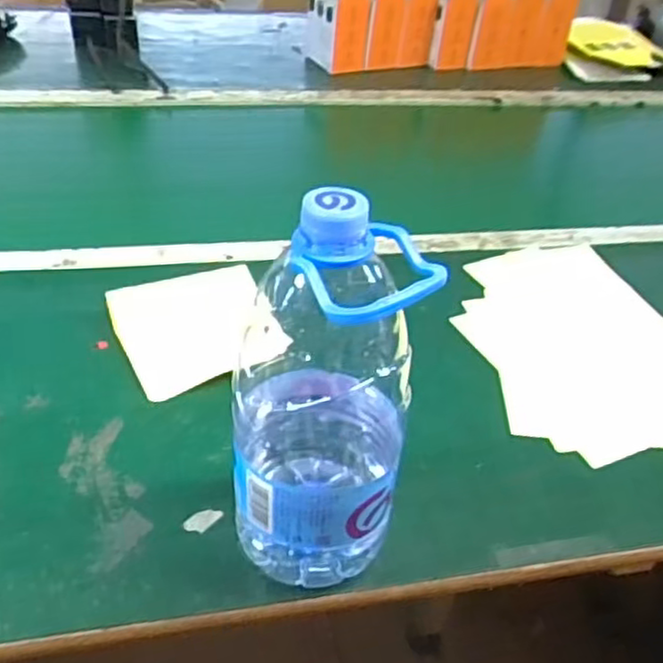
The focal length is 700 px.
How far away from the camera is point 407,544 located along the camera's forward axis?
1.585 ft

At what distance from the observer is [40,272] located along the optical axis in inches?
28.02

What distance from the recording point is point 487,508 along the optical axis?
1.706 ft

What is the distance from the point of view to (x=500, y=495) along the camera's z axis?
0.53m

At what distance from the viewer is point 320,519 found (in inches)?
15.53

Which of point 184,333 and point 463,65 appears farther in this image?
point 463,65

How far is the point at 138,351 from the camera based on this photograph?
59.1 centimetres

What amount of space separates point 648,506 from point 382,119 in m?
0.92

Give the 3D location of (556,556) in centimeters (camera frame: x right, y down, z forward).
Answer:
(15.7, 15.7, 47.7)

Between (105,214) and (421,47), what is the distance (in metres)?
0.67

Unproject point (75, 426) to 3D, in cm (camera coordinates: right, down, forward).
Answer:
(-20.0, 7.5, 54.2)

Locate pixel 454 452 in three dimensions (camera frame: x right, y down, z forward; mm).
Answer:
(99, 97, 553)

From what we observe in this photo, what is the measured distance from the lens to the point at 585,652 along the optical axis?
1075 mm

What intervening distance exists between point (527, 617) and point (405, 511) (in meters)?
0.79

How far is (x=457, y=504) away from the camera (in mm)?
518

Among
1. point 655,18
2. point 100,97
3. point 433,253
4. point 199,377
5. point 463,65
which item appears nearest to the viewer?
point 199,377

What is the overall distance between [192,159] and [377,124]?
356 millimetres

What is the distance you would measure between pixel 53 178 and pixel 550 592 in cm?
115.1

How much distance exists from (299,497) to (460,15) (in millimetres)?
1034

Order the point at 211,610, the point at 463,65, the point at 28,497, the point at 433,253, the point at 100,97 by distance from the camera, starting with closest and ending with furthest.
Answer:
the point at 211,610 < the point at 28,497 < the point at 433,253 < the point at 100,97 < the point at 463,65

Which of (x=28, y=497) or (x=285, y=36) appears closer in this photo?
(x=28, y=497)

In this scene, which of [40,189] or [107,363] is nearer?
[107,363]

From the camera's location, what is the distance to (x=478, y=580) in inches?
17.79
